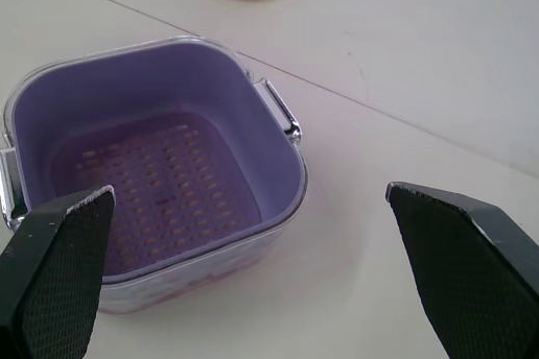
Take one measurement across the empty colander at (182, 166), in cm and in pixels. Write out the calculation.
Actual size ≈ 16.1 cm
Endpoints: (2, 208), (300, 139)
Size in pixels = √((300 - 2)² + (208 - 139)²) = 306 px
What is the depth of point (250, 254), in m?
0.23
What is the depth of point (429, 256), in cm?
8.3
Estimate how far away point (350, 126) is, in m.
0.35
